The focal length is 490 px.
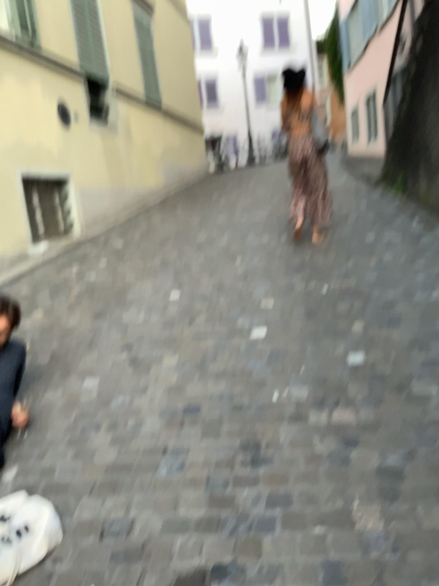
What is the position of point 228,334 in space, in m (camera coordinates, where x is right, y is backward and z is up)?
(0.06, -3.06, -0.29)

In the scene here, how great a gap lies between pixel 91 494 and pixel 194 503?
403 millimetres

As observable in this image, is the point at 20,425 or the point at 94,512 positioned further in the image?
the point at 20,425

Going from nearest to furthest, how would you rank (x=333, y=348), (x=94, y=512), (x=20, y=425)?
(x=94, y=512), (x=20, y=425), (x=333, y=348)

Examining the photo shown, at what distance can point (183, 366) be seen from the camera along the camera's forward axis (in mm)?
2738

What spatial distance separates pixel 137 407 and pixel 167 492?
640mm

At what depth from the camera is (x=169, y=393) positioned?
8.22 ft

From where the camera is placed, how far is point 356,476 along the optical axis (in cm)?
187

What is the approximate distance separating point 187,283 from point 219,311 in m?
0.47

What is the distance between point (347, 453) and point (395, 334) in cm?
108

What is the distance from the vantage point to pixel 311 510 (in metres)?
1.71

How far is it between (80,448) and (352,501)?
1.15 metres

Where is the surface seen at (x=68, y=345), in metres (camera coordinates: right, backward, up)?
(-0.98, -3.22, -0.39)

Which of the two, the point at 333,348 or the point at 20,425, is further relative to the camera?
the point at 333,348

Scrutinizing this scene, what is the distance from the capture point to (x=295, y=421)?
2.18 metres

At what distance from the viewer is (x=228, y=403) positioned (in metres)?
2.35

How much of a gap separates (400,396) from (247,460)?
2.75ft

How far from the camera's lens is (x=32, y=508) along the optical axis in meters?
1.72

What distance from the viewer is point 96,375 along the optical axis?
2.78 meters

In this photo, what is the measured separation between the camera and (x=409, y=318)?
3004 millimetres

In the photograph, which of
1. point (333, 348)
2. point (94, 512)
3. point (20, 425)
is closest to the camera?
point (94, 512)

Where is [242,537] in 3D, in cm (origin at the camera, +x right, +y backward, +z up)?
(8, -159, -81)
